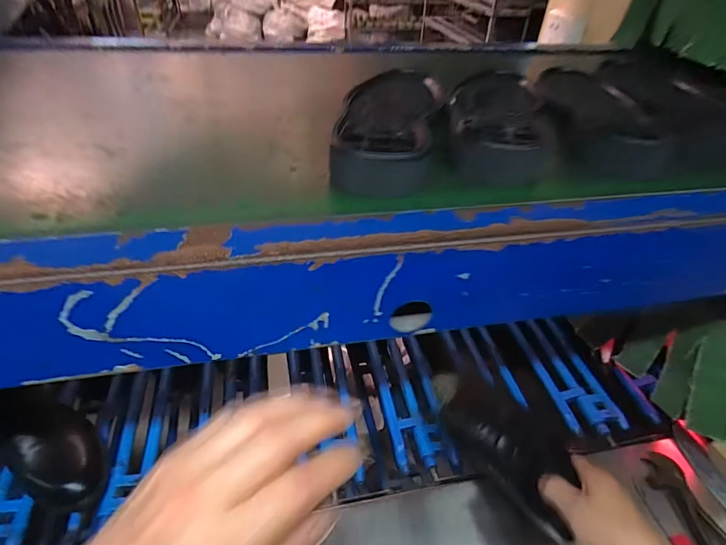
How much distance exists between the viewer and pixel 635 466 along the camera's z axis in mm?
573

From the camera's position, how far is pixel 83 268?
19.9 cm

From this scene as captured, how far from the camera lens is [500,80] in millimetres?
489

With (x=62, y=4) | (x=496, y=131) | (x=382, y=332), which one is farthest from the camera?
(x=62, y=4)

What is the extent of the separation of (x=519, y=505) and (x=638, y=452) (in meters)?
0.232

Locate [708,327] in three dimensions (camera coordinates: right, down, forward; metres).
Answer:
(0.440, 0.069, 0.522)

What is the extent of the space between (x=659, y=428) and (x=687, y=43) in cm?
58.5

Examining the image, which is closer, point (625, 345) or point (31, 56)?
point (31, 56)

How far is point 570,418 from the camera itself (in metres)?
0.666

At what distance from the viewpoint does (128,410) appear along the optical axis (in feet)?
2.129

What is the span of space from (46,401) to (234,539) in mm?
665

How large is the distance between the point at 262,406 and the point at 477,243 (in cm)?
14.7

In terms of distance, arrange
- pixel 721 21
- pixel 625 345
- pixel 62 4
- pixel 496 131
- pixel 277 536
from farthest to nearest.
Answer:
pixel 62 4, pixel 625 345, pixel 721 21, pixel 496 131, pixel 277 536

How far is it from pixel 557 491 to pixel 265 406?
1.135 ft

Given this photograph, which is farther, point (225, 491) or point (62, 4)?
point (62, 4)

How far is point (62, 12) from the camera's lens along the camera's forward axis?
2.067m

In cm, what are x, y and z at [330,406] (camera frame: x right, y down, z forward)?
(-1.8, 7.6, 23.4)

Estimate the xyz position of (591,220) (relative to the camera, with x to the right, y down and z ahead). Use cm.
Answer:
(14.3, -3.3, 25.7)

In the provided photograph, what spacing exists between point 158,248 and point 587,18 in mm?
890

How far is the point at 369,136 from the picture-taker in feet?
1.011

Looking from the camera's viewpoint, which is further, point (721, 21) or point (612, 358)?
point (612, 358)

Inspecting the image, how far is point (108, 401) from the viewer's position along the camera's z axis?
65.0 cm

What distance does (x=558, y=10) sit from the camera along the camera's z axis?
0.806m
